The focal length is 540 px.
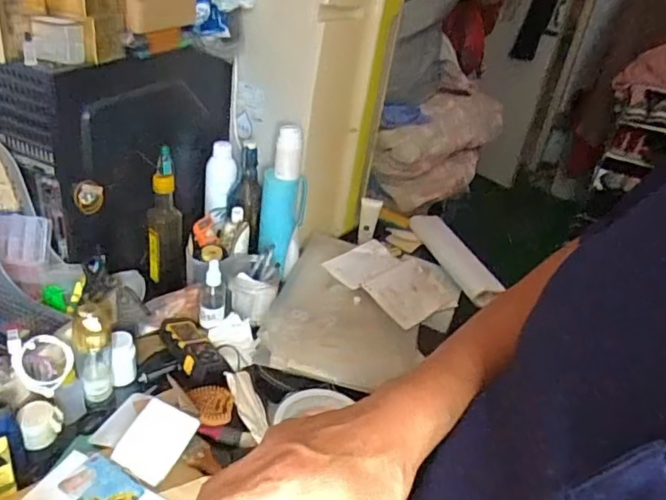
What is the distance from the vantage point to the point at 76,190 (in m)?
0.761

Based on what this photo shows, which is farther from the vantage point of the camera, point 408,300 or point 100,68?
point 408,300

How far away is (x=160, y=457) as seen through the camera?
26.22 inches

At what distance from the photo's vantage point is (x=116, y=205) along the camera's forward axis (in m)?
0.836

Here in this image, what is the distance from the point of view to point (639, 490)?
20.1cm

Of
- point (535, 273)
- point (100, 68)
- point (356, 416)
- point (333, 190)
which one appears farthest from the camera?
point (333, 190)

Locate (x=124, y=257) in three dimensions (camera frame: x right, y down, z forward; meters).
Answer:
(-0.345, 0.013, 0.885)

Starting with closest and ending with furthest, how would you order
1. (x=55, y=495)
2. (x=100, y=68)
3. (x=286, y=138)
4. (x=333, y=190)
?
(x=55, y=495)
(x=100, y=68)
(x=286, y=138)
(x=333, y=190)

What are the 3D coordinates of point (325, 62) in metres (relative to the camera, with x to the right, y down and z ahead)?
(-0.013, -0.325, 0.924)

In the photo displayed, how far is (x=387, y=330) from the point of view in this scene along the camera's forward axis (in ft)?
2.864

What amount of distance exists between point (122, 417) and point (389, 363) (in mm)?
385

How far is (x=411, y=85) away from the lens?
4.310ft

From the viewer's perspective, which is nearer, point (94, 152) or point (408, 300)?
point (94, 152)

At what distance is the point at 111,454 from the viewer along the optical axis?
651 millimetres

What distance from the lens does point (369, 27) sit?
0.940m

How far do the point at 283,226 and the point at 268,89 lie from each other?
0.259 m

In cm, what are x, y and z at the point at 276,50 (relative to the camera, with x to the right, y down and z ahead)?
(-10.3, -36.6, 96.9)

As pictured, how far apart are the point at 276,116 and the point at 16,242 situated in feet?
1.630

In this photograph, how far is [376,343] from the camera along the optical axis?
85.1 centimetres

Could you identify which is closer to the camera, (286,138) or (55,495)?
(55,495)

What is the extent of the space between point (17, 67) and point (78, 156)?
0.139 m

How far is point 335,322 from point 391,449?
53.4 centimetres

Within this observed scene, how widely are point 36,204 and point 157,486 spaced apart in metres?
0.426
